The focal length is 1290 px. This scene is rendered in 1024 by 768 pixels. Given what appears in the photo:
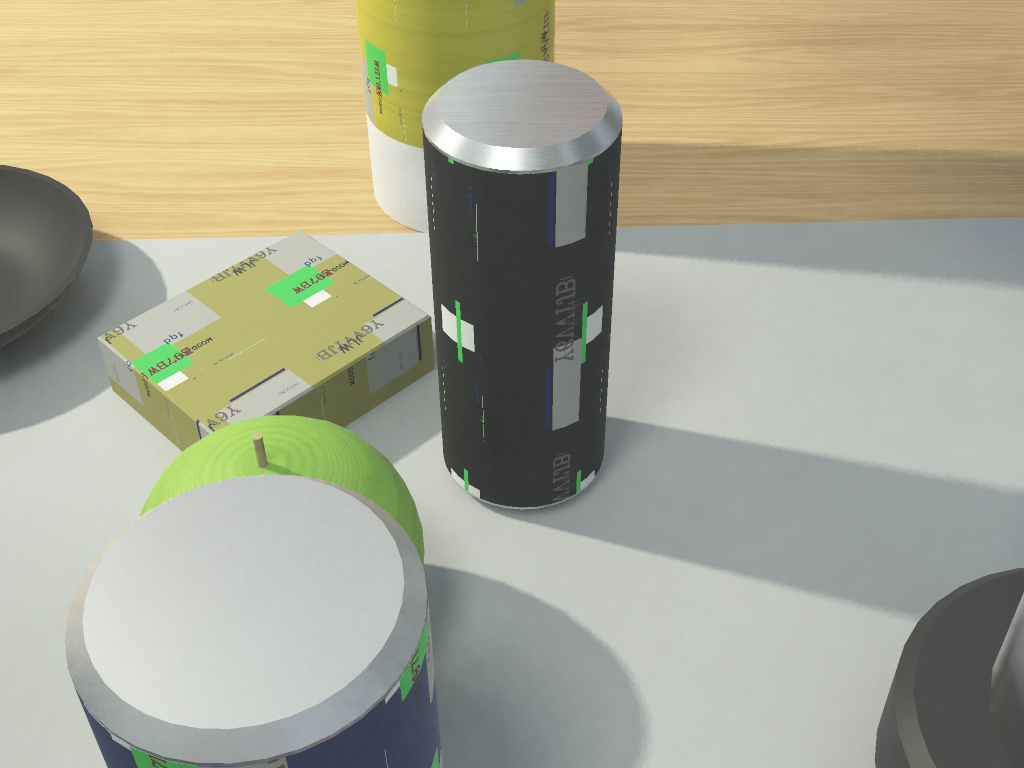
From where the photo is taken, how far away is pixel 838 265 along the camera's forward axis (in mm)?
506

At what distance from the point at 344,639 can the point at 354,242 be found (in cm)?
31.0

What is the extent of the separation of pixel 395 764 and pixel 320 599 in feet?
0.114

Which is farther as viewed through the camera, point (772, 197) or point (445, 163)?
point (772, 197)

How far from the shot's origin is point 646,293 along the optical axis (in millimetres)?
494

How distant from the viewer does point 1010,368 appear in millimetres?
461

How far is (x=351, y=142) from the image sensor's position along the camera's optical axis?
1.890 ft

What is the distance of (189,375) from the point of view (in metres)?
0.423

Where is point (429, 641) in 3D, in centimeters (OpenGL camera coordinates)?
(-1.6, -4.9, -24.5)

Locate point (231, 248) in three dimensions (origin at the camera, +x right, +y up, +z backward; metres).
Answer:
(-0.112, 0.054, -0.517)

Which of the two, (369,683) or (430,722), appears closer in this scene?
(369,683)

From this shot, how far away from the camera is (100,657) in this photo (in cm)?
22.6

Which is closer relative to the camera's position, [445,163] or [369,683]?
[369,683]

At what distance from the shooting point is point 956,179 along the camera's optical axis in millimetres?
550

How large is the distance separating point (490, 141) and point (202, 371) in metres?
0.149

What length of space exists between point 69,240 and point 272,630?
1.016 ft

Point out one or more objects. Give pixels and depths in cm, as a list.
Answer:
- box (269, 345): 43.4 cm

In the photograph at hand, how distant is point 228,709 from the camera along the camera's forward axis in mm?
218
